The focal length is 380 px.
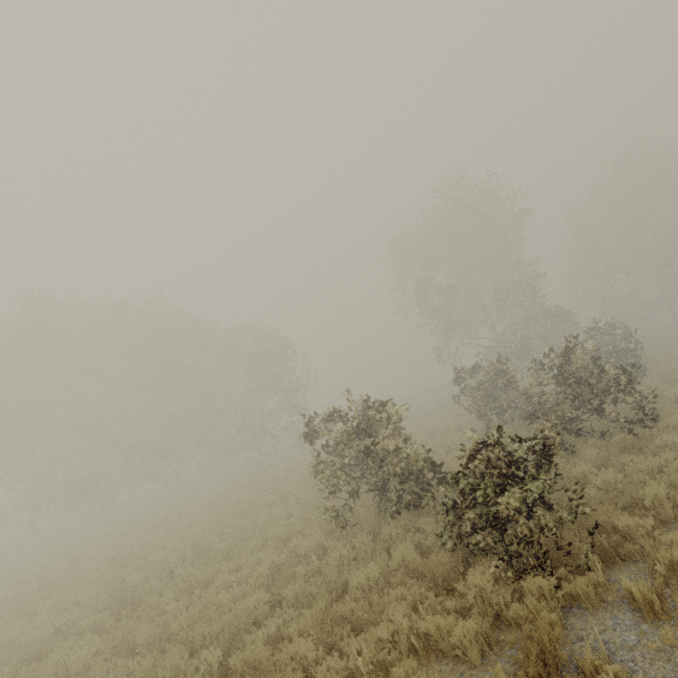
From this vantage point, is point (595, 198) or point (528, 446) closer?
point (528, 446)

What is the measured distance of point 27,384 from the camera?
27675 mm

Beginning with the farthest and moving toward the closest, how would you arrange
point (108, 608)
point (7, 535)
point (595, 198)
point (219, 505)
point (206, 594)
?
1. point (595, 198)
2. point (7, 535)
3. point (219, 505)
4. point (108, 608)
5. point (206, 594)

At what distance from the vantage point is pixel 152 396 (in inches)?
1148

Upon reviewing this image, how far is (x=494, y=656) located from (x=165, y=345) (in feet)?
102

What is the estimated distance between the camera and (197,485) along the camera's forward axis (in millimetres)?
27812

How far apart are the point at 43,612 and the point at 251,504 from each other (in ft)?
26.2

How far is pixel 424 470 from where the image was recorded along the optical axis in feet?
31.9

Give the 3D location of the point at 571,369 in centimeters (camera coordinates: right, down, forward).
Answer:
(699, 95, 1194)

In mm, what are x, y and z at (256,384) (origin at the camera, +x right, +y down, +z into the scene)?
(-6932, 3818, 31688)

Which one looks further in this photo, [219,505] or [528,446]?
[219,505]

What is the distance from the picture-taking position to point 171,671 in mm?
6220

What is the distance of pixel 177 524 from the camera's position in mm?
16975

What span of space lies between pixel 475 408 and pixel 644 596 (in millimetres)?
12927

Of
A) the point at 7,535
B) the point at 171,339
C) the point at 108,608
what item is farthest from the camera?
the point at 7,535

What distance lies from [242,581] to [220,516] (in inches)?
292

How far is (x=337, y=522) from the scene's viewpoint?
32.2 ft

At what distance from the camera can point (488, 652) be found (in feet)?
17.0

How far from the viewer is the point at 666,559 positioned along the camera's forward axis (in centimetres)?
560

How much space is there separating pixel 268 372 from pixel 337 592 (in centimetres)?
2395

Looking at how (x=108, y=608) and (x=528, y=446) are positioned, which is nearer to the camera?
(x=528, y=446)
